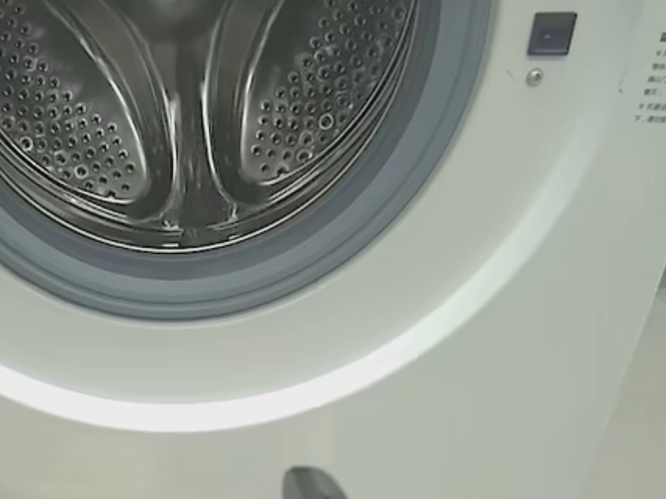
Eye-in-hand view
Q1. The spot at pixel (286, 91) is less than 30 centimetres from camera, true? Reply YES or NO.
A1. NO

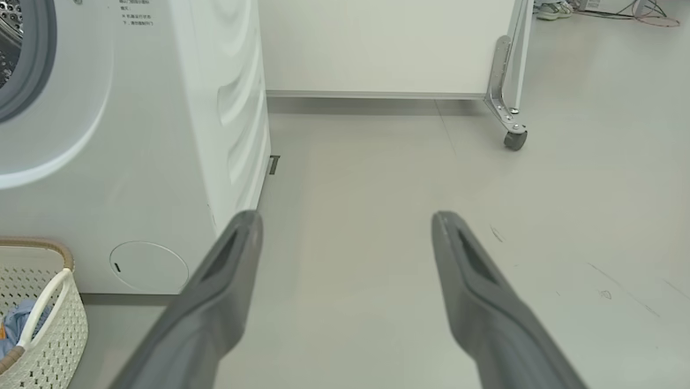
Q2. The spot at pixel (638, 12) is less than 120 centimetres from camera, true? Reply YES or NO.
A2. NO

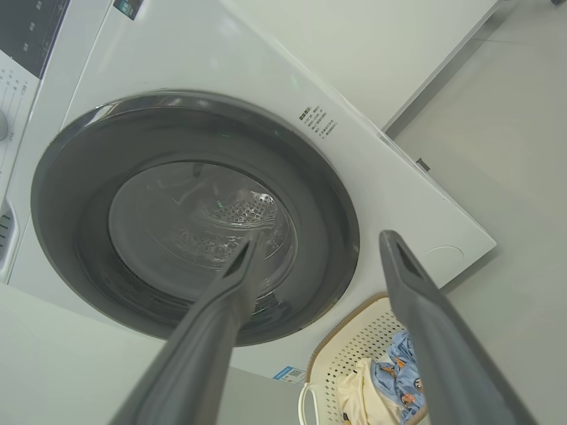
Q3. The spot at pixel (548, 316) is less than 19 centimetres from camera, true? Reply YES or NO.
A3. NO

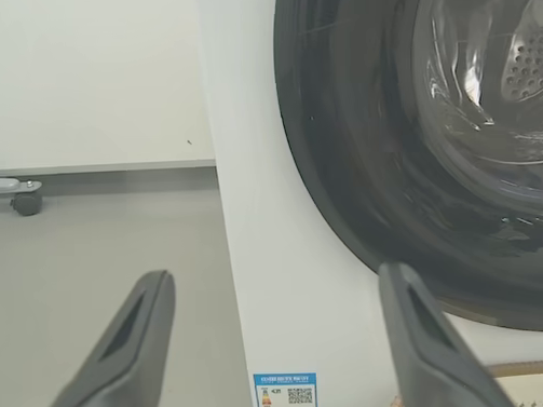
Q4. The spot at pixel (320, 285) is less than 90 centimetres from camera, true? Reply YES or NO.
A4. YES

